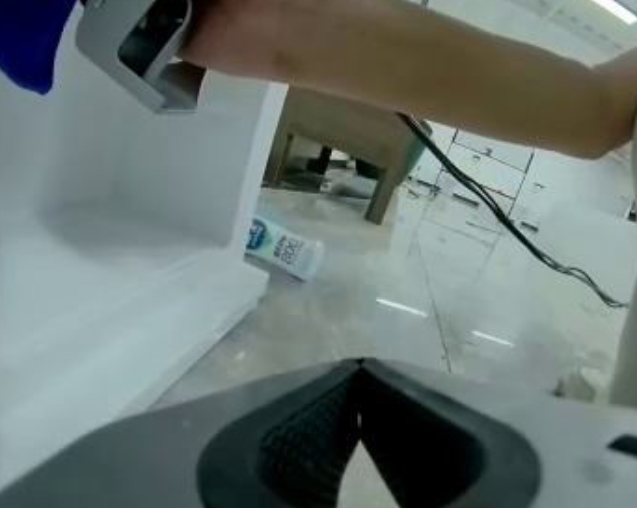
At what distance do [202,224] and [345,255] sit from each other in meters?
0.374

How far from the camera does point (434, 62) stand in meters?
0.097

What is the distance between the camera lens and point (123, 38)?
8.8 centimetres

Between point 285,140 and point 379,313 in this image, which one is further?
point 285,140

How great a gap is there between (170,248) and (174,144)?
0.111 meters

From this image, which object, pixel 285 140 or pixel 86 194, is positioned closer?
pixel 86 194

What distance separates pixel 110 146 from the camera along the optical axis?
0.265 meters

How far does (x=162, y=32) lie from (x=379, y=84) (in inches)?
3.96

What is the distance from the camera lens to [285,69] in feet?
0.354

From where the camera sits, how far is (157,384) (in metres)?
0.182

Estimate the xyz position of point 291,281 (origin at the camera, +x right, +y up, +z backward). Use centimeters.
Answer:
(-4.2, -4.4, -44.1)

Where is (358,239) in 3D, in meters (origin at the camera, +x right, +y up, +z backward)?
(0.109, 0.040, -0.764)

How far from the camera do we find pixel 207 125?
0.262 metres

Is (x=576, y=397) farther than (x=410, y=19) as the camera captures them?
Yes

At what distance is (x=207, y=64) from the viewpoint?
0.111 meters

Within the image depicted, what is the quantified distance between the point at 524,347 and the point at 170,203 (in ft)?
2.003

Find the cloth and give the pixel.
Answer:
[28, 0]

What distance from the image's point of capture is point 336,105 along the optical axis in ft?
2.924
